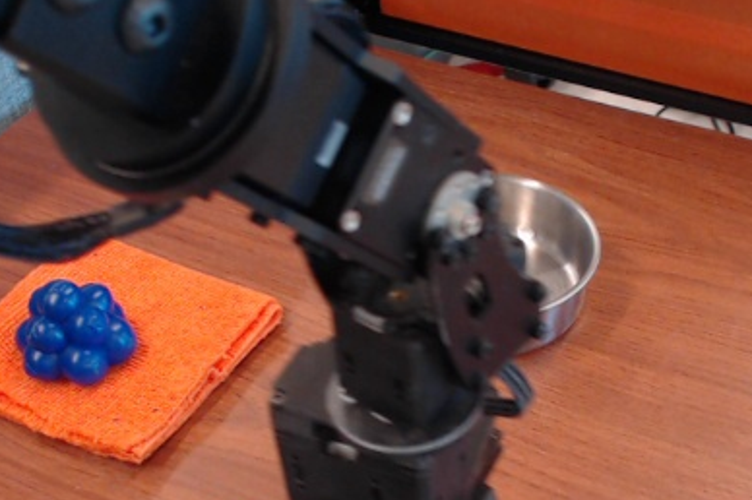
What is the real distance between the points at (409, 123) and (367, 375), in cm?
8.4
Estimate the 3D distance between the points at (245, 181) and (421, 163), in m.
0.04
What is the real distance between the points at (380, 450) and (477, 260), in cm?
5.9
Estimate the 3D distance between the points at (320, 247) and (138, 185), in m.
0.10
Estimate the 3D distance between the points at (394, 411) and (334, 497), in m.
0.04
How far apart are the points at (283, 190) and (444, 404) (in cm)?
9.7
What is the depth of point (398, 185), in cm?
22.6
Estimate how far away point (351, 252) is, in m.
0.22
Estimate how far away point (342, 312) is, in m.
0.28
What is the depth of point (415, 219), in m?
0.24
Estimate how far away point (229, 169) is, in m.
0.18
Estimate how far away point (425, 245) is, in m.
0.24
